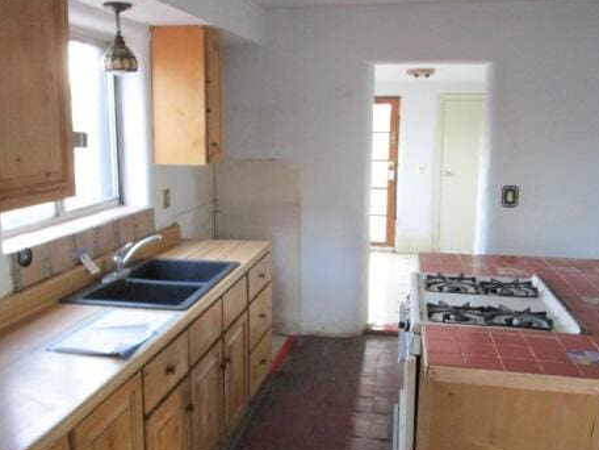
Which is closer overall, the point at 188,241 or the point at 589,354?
the point at 589,354

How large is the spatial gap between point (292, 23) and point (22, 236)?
2373 millimetres

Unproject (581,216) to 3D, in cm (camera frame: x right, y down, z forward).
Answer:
(180, -6, 387)

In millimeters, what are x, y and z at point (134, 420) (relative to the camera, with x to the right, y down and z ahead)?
(-505, 597, 1831)

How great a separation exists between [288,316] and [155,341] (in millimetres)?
2467

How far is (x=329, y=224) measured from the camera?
4.21 metres

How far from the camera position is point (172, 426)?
7.00 feet

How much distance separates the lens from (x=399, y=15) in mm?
3852

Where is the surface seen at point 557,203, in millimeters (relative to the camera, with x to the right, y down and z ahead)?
(1657, -140, 3876)

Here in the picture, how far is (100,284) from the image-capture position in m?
2.55

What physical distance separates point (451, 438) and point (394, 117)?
5.37 m

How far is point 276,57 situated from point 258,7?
35 centimetres

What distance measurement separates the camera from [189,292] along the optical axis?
266cm

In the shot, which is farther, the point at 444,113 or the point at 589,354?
the point at 444,113

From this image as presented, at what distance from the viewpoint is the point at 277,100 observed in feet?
13.5

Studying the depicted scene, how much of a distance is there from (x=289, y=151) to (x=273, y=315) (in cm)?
119

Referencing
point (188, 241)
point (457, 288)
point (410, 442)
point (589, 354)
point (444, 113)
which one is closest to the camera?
point (589, 354)

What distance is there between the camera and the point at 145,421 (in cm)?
191

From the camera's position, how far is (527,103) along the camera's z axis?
12.5 feet

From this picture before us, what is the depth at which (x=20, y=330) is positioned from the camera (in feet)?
6.62

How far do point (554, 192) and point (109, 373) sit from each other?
10.3 feet

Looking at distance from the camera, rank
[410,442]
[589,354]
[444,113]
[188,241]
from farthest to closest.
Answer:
[444,113], [188,241], [410,442], [589,354]

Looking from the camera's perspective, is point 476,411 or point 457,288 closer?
point 476,411
